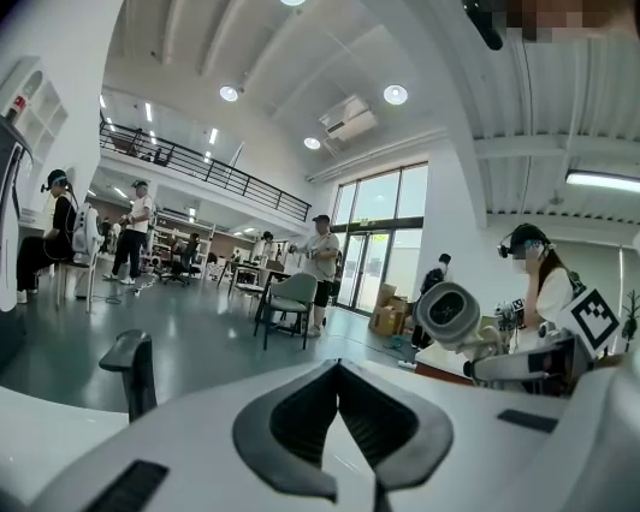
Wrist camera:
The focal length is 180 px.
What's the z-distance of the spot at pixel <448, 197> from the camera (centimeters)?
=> 323.9
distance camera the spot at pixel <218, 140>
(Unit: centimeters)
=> 555.0
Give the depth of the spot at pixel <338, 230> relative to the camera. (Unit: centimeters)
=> 588.6
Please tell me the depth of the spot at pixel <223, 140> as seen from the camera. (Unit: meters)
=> 5.531
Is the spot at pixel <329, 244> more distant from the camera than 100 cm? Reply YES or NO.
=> YES.
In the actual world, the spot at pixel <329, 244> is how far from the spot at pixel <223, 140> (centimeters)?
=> 621.4
